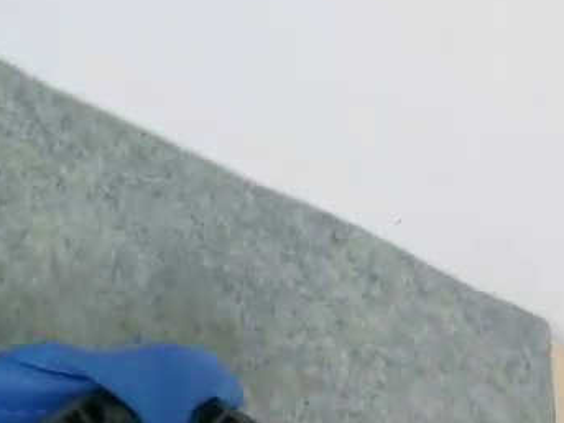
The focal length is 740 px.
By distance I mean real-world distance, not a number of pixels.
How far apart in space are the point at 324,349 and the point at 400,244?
0.099 metres

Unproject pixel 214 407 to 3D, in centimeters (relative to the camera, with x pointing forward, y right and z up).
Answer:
(12.2, -1.1, -3.3)

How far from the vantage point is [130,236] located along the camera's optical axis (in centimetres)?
35.5

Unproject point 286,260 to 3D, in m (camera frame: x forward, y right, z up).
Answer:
(0.410, 0.003, -0.027)

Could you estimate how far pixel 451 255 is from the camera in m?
0.472

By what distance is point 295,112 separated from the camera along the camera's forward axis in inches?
14.83

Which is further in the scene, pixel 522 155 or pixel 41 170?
pixel 522 155

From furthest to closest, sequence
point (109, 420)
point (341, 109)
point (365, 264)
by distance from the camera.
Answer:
1. point (365, 264)
2. point (341, 109)
3. point (109, 420)

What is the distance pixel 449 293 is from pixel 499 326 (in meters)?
0.044

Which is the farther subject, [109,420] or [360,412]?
[360,412]

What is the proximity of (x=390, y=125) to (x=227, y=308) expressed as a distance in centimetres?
12.2

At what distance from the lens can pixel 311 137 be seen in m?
0.391

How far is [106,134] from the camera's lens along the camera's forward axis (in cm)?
37.2

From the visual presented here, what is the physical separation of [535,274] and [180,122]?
247 mm

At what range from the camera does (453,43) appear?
334 millimetres

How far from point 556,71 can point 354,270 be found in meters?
0.155

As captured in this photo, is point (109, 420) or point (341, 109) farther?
point (341, 109)

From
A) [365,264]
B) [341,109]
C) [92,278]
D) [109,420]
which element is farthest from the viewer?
[365,264]

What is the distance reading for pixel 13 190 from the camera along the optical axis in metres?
0.328

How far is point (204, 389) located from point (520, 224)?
0.345 m

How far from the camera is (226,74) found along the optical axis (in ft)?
1.173

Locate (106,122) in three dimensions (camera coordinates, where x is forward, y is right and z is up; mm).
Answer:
(375, -89, 45)

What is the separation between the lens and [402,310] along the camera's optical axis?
44.9 centimetres
